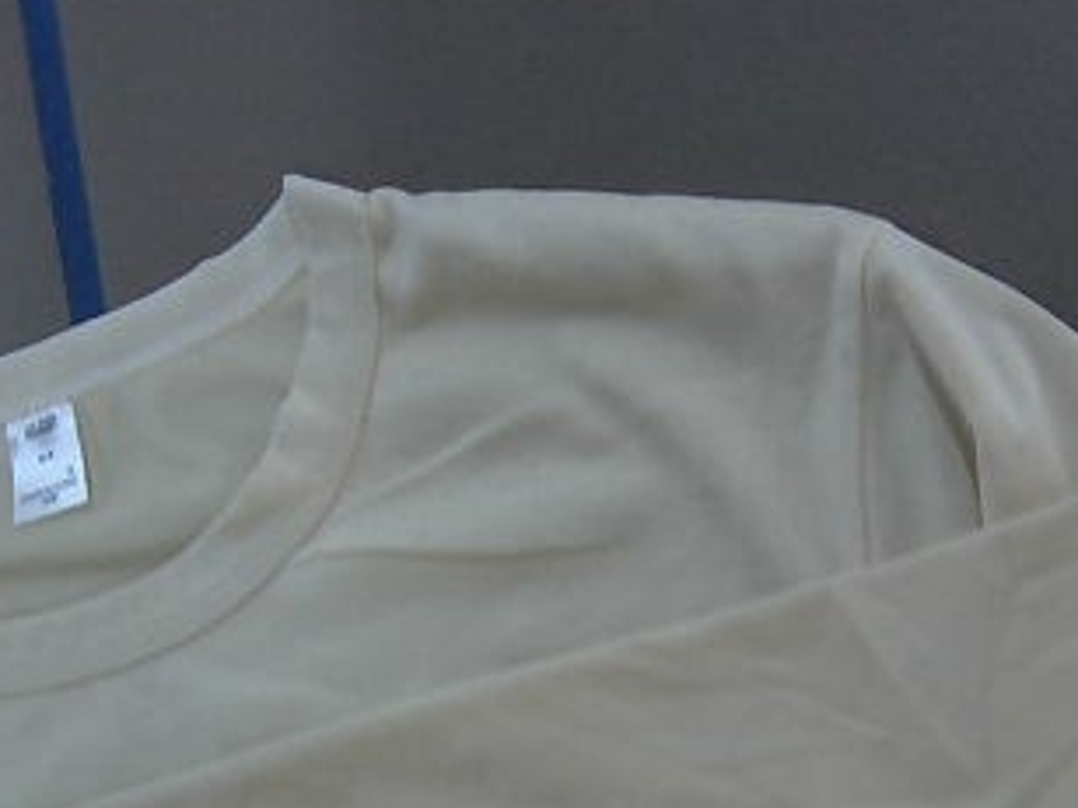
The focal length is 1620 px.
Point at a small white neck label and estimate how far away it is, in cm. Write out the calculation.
Position in the image: (47, 438)
Opposite edges: (42, 412), (52, 513)
Span in the image = sqrt((52 - 42)^2 + (513 - 412)^2) = 101 px
Physical span: about 2.5 cm
Depth = focal length * physical span / span in the image = 1620 * 2.5 / 101 = 40.1 cm
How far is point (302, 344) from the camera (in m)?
0.363
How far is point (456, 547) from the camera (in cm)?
35.1
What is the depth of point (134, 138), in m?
0.378
